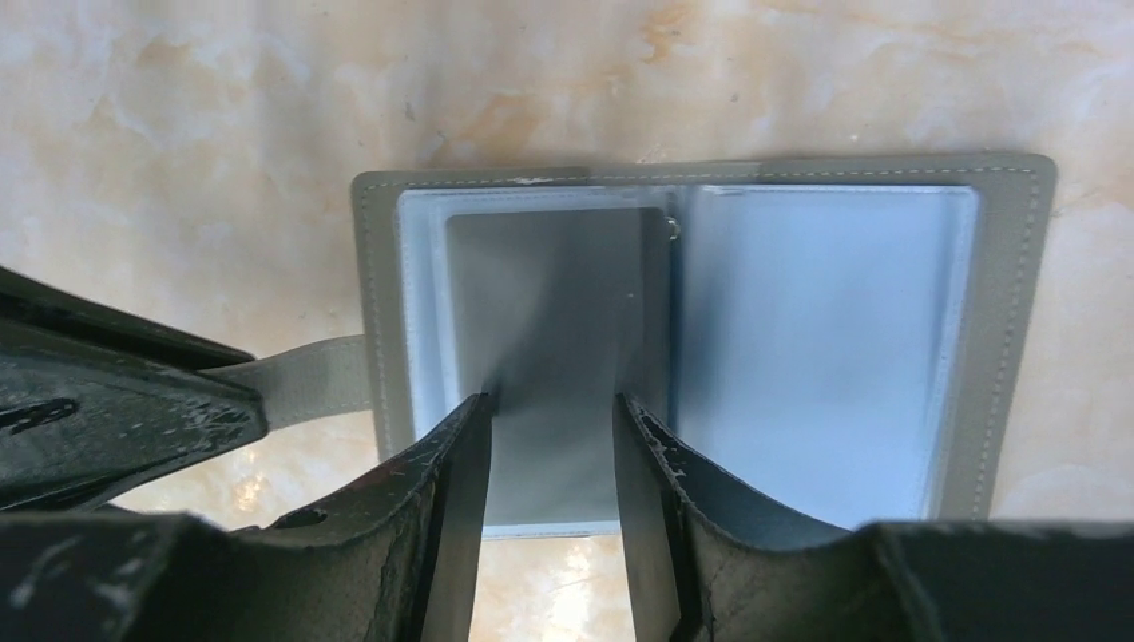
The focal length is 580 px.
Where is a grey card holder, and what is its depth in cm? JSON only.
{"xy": [793, 294], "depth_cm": 14.1}
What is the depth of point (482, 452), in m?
0.13
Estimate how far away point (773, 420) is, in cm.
15.0
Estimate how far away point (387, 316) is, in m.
0.16
